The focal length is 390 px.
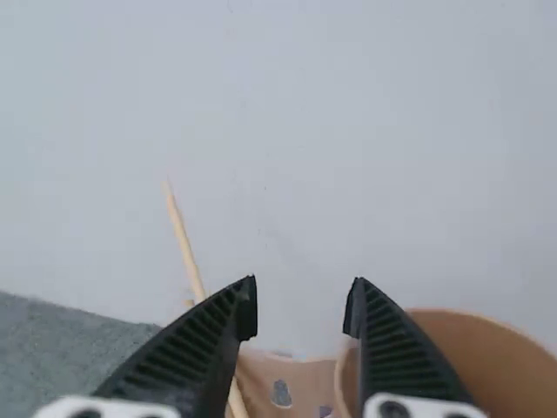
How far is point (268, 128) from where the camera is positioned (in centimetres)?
29.7

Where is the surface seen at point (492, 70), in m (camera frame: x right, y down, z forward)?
(0.123, -0.084, 0.236)

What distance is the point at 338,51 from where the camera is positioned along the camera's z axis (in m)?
0.26

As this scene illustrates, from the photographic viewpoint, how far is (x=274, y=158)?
0.31 meters

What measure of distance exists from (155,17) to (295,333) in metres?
0.30

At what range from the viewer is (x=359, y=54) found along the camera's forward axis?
253mm

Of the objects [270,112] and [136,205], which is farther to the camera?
[136,205]

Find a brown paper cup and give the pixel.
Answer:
[473, 347]

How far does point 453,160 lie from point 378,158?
5.0 cm

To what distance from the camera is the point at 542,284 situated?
0.961 feet

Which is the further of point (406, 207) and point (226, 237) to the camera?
point (226, 237)

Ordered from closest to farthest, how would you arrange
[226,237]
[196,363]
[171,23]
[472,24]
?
[196,363], [472,24], [171,23], [226,237]

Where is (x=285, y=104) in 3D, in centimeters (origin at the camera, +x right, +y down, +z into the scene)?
(-0.1, -7.6, 28.3)

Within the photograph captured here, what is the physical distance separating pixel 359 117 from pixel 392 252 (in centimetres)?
11.6

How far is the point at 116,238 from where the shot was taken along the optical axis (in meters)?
0.42

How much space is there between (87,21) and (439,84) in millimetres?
264

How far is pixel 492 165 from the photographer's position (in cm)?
26.2

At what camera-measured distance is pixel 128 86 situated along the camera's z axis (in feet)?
1.05
